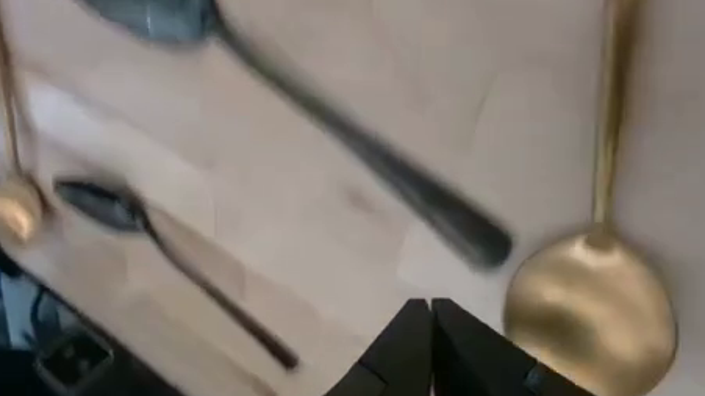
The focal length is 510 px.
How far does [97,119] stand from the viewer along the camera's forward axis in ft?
0.952

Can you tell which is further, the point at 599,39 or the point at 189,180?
the point at 189,180

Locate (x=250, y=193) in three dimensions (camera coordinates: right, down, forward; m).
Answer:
(-0.047, -0.002, 0.239)

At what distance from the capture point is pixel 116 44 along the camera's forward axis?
0.246m

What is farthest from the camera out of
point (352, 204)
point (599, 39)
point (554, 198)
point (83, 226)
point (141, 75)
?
point (83, 226)

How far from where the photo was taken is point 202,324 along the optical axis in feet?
1.114

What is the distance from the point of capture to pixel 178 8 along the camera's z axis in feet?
0.634

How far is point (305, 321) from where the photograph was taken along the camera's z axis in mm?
263

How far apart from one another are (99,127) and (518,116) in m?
0.242

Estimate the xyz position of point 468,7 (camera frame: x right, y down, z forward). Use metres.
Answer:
(0.032, -0.053, 0.141)

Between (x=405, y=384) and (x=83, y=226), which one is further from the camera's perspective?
(x=83, y=226)

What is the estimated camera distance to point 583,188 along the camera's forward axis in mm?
144

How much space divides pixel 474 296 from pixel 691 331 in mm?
71

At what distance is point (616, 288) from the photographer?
133 millimetres

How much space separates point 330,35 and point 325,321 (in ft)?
0.466

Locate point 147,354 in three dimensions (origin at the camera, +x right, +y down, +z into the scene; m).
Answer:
(-0.178, 0.136, 0.436)

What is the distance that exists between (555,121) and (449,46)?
38 mm

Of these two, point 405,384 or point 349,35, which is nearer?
point 405,384

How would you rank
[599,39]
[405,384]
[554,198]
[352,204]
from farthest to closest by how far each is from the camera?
[352,204] > [554,198] > [599,39] > [405,384]

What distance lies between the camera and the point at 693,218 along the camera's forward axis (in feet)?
0.423

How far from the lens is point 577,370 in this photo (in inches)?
5.40

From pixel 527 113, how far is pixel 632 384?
0.083m

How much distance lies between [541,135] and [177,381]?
15.29 inches
